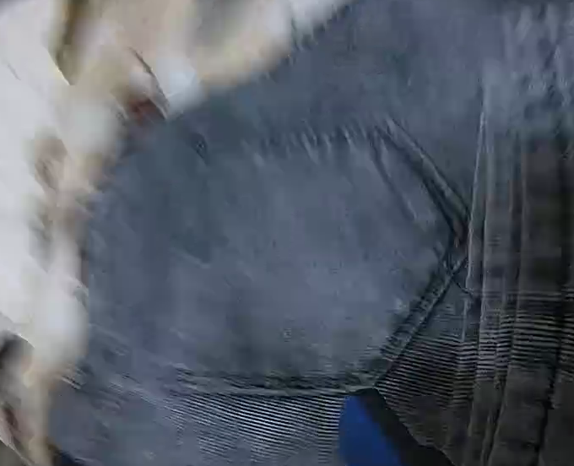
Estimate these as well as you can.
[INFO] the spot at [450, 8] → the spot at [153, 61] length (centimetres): 28
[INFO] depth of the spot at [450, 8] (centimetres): 18
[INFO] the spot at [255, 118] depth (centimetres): 22
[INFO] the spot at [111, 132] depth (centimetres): 38
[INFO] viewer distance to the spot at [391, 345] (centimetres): 16
